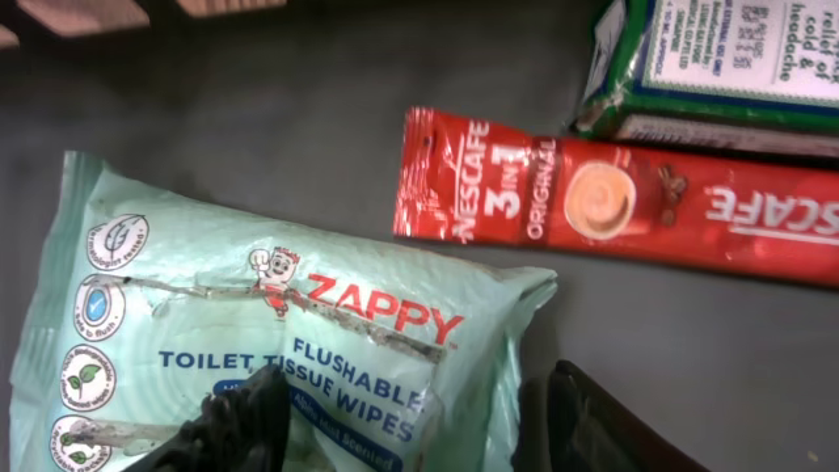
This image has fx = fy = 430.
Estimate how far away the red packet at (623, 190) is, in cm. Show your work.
Real size ≈ 2.6 cm
Edges: (616, 254), (628, 147)
Apparent size = sqrt((628 - 616)^2 + (254 - 147)^2) = 108 px
Depth = focal length * real size / apparent size = 430 * 2.6 / 108 = 10.4 cm
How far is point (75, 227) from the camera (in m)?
0.11
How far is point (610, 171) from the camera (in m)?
0.10
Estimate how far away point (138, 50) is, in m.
0.12
